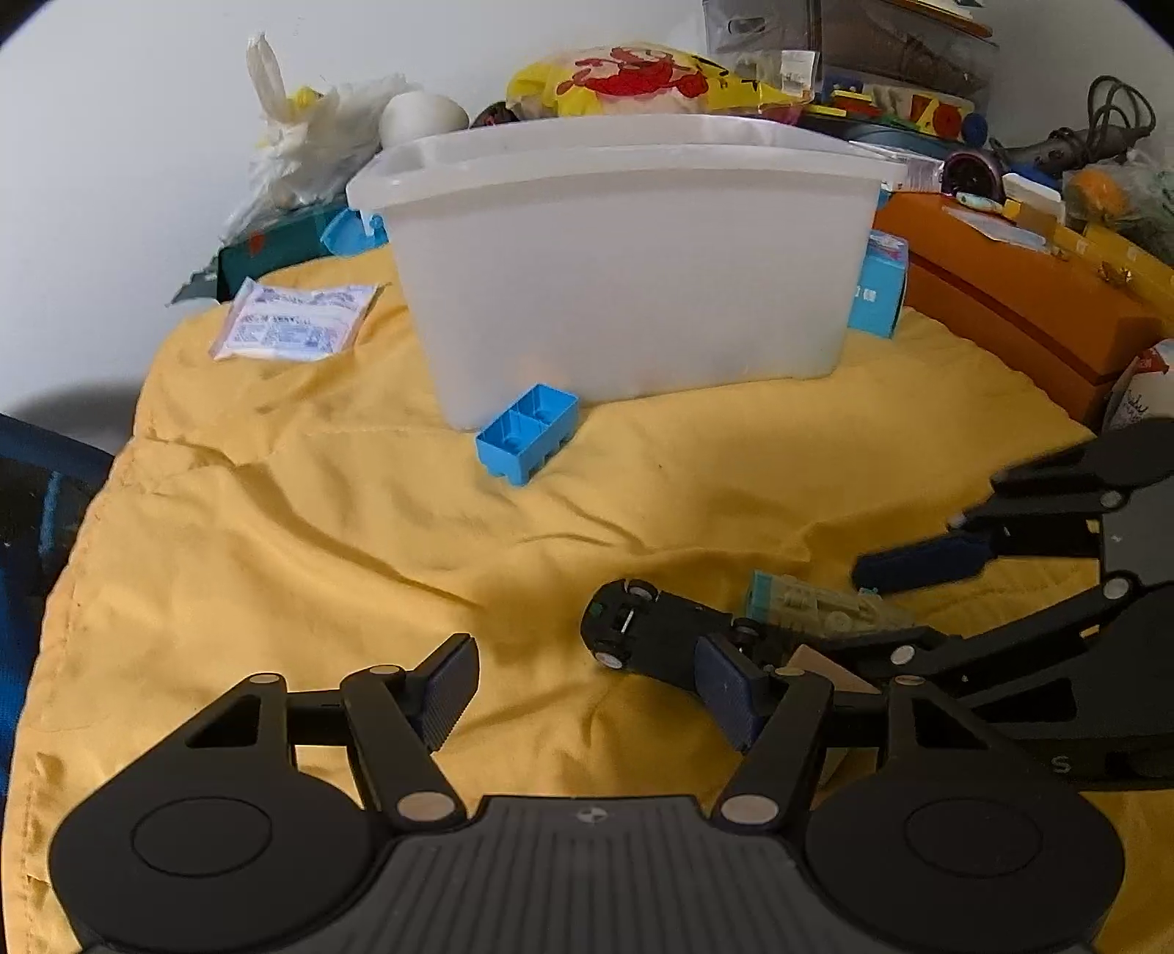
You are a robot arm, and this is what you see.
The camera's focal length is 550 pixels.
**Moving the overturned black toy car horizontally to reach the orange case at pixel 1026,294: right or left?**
right

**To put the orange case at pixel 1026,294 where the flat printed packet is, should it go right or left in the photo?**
left

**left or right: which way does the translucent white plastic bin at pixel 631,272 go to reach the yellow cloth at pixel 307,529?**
left

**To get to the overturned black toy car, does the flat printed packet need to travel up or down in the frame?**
down

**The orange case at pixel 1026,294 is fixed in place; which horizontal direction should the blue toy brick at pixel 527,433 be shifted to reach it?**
right

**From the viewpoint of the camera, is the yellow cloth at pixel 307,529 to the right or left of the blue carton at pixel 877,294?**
left

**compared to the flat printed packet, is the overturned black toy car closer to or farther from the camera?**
closer

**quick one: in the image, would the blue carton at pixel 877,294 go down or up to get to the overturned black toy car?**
down

